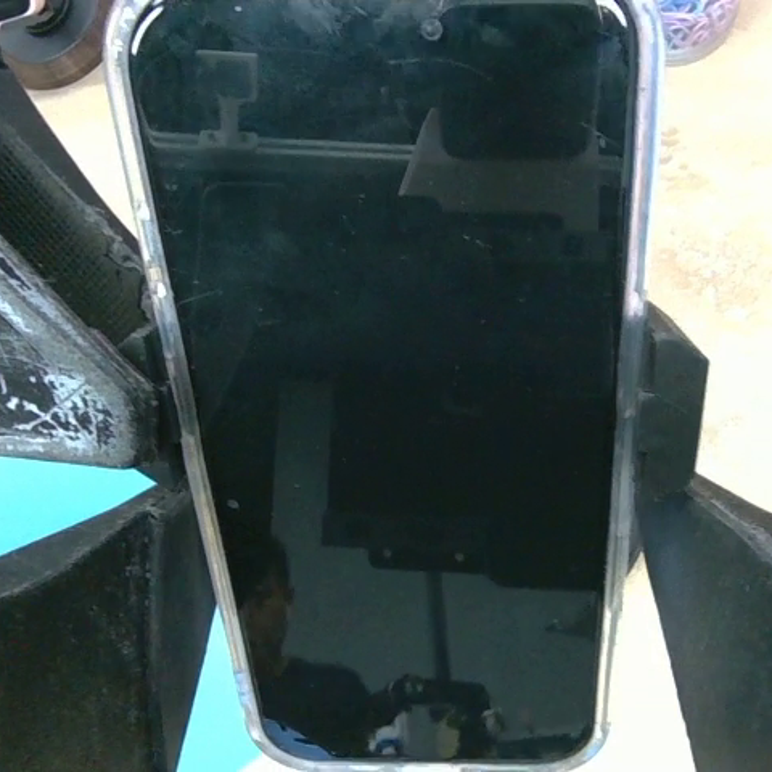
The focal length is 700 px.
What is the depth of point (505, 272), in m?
0.100
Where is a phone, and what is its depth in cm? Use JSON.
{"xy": [388, 151], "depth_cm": 9.3}
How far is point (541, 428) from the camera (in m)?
0.109
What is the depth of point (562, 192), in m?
0.094
